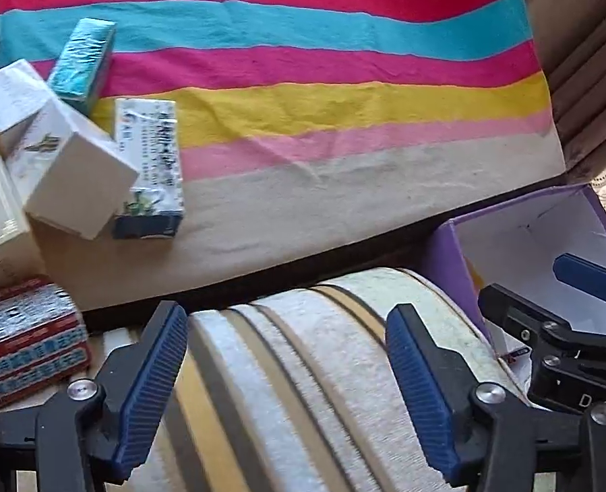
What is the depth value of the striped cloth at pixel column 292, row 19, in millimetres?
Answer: approx. 330mm
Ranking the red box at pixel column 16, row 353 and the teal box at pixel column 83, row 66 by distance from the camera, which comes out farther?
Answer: the teal box
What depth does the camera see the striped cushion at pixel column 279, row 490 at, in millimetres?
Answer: approx. 116mm
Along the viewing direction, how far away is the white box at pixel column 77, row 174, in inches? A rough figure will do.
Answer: approx. 6in
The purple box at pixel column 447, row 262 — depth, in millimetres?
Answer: approx. 279mm
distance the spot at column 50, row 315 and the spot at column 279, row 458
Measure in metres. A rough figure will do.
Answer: approx. 0.09m
